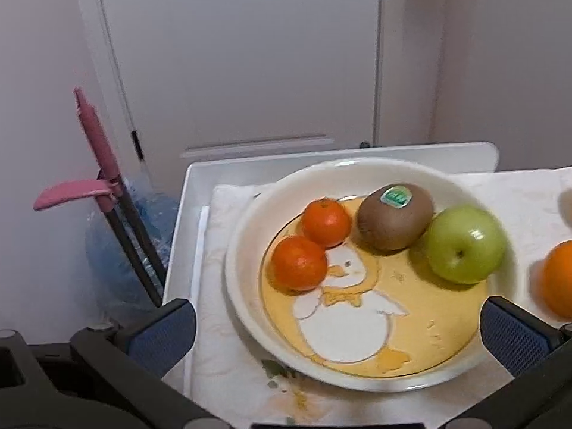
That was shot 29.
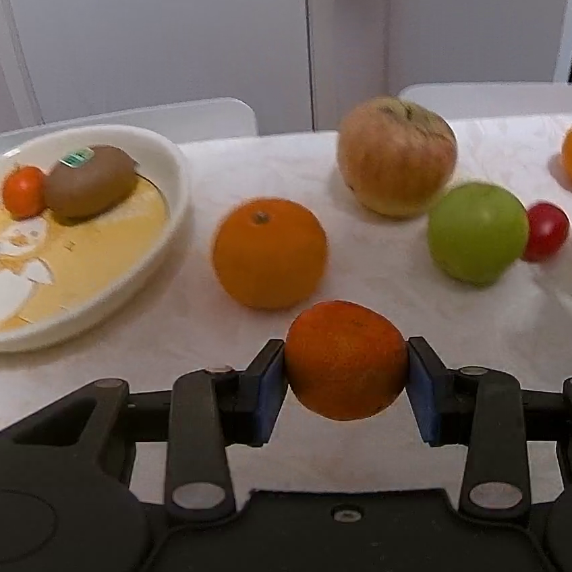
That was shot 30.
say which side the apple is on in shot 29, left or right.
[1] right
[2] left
[1]
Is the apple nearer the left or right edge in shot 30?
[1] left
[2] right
[2]
